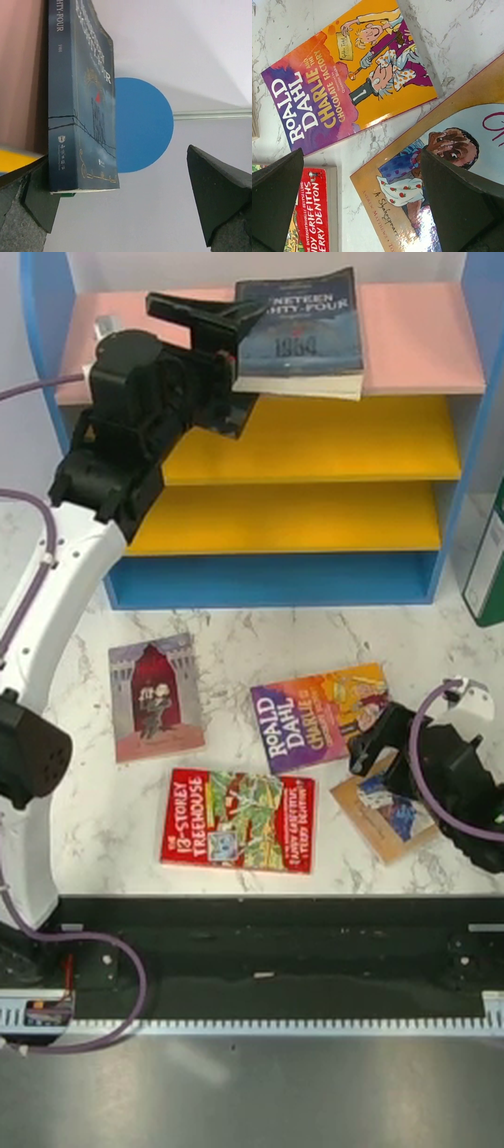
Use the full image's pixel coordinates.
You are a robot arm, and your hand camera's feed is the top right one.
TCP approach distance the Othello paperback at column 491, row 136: 0.022 m
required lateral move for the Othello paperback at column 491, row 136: Right
